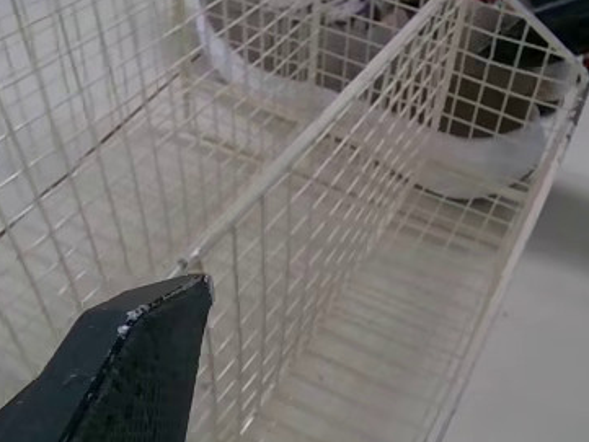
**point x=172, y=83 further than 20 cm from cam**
Yep.

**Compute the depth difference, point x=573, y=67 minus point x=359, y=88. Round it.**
~9 cm.

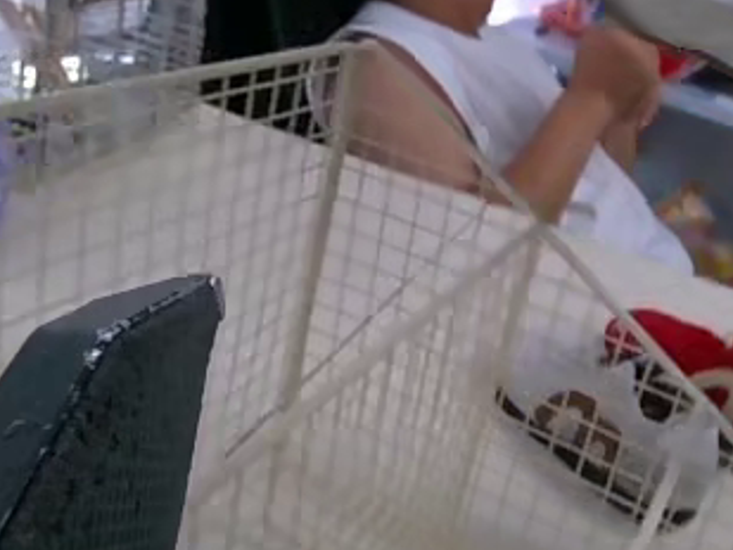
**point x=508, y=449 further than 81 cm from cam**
Nope.

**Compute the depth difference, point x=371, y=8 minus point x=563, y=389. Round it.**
~55 cm.

